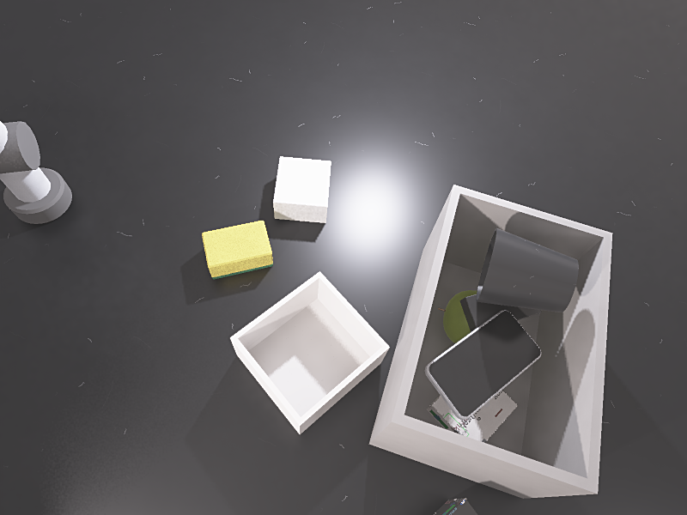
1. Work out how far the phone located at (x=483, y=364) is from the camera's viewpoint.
Roughly 21.5 inches
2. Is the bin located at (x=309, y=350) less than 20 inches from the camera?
No
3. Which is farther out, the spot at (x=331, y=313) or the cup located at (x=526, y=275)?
The spot at (x=331, y=313)
